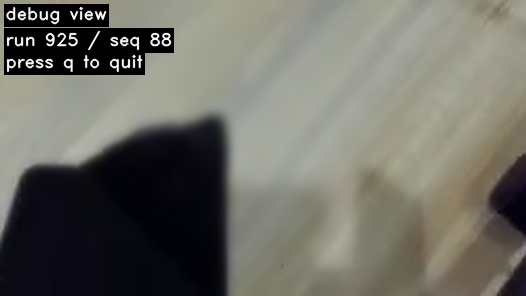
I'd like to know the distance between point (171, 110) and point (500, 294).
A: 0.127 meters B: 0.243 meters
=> B
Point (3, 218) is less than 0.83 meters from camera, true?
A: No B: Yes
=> B
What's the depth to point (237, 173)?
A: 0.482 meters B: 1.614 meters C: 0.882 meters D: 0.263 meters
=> A
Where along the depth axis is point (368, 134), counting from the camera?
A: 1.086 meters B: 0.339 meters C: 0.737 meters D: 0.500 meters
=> D
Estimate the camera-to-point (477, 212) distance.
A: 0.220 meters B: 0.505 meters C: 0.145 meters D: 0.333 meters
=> B
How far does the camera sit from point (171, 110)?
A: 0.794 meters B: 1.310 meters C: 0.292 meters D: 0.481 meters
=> D
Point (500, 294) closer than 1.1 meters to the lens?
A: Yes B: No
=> A
